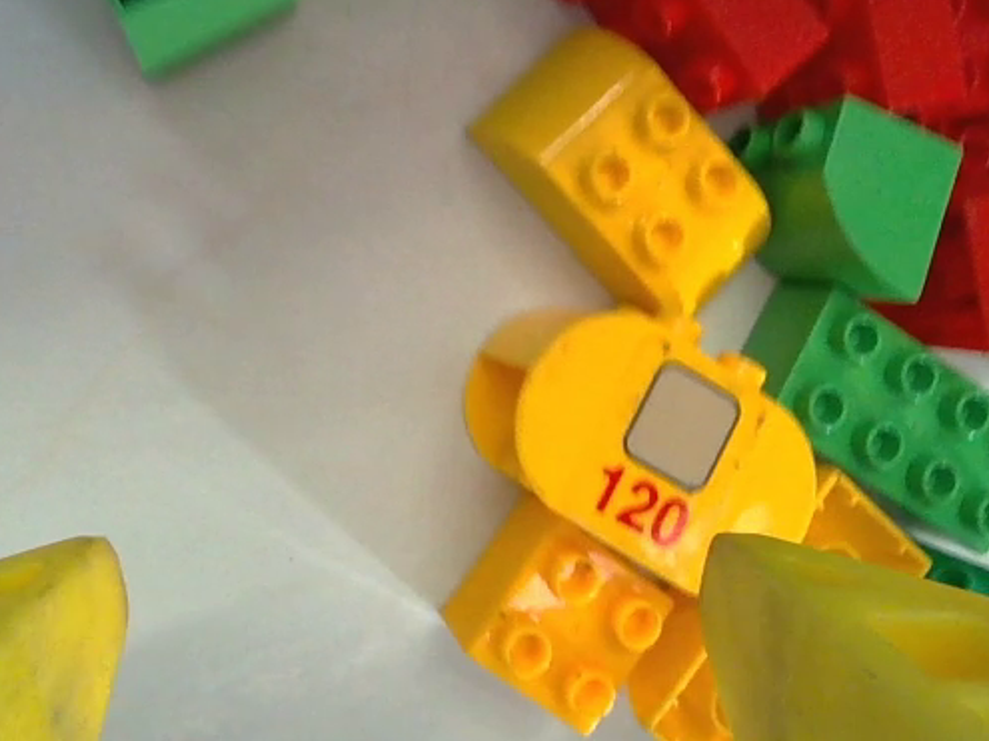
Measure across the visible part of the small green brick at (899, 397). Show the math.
Real size ≈ 3.0 cm
Edges: (847, 470), (931, 353)
Size in the image = √((931 - 847)² + (470 - 353)²) = 144 px
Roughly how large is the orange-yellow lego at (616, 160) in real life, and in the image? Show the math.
Real size ≈ 5.8 cm
Edges: (533, 67), (724, 280)
Size in the image = √((724 - 533)² + (280 - 67)²) = 286 px
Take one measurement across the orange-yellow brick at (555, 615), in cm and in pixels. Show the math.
Real size ≈ 3.4 cm
Edges: (479, 561), (629, 667)
Size in the image = √((629 - 479)² + (667 - 561)²) = 184 px
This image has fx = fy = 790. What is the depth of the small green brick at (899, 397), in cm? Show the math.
Distance from the camera = focal length · real size / size in the image = 790 · 3.0 / 144 = 16.5 cm
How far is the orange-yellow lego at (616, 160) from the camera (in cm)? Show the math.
Distance from the camera = focal length · real size / size in the image = 790 · 5.8 / 286 = 16.0 cm
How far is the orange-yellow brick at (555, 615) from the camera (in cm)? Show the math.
Distance from the camera = focal length · real size / size in the image = 790 · 3.4 / 184 = 14.6 cm
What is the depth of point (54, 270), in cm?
14.8
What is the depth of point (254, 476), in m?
0.156
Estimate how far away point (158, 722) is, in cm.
15.2
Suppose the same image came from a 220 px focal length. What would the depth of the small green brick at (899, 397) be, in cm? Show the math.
Distance from the camera = focal length · real size / size in the image = 220 · 3.0 / 144 = 4.6 cm
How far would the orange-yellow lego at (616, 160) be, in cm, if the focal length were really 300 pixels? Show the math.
Distance from the camera = focal length · real size / size in the image = 300 · 5.8 / 286 = 6.1 cm
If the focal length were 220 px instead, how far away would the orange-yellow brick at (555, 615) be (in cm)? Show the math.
Distance from the camera = focal length · real size / size in the image = 220 · 3.4 / 184 = 4.1 cm
